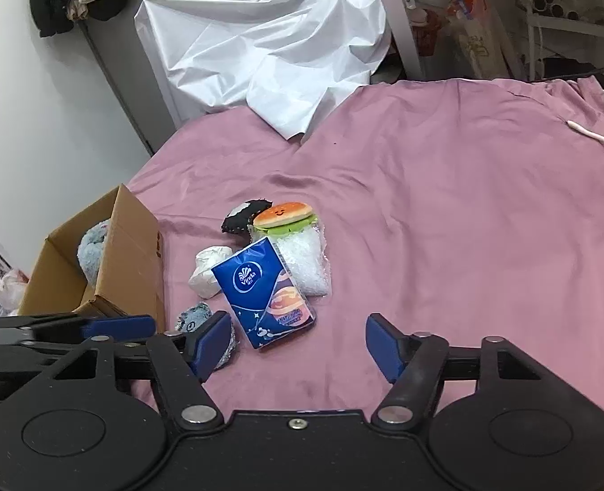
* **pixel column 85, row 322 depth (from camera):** 0.194 m.
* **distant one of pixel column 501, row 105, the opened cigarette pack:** Opened cigarette pack not visible.
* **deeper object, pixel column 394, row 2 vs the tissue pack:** Pixel column 394, row 2.
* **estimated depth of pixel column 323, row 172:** 0.393 m.
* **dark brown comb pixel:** Dark brown comb not found.
